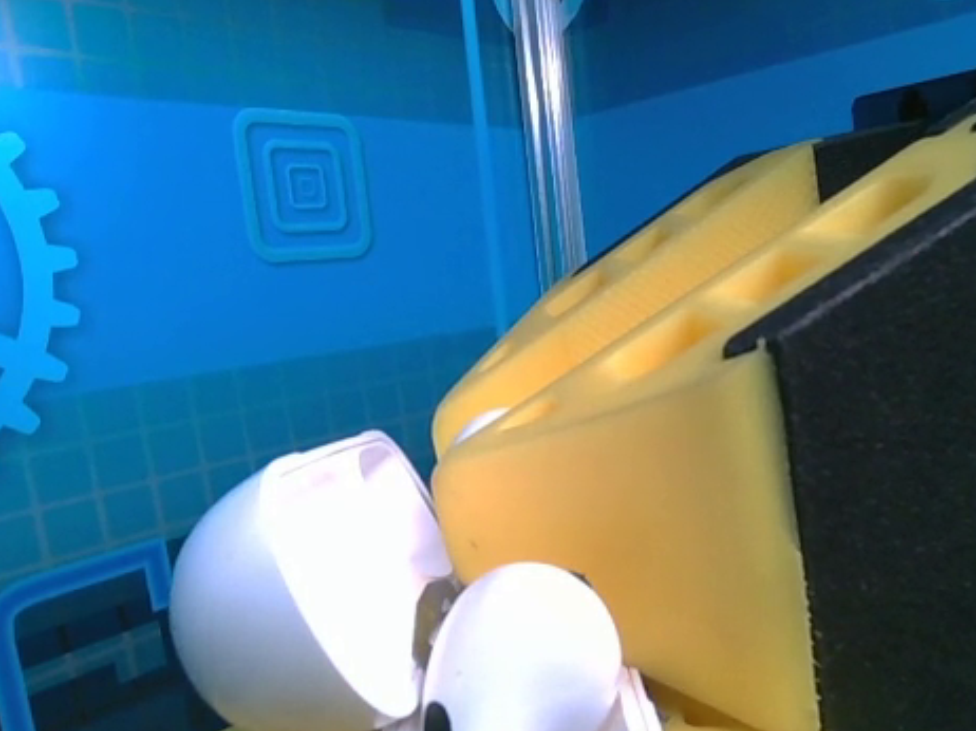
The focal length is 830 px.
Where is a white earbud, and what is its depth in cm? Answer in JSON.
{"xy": [524, 662], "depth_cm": 6.3}
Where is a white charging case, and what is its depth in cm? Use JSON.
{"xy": [305, 573], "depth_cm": 6.3}
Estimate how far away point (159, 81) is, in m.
0.56
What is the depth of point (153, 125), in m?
0.56
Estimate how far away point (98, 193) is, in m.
0.54
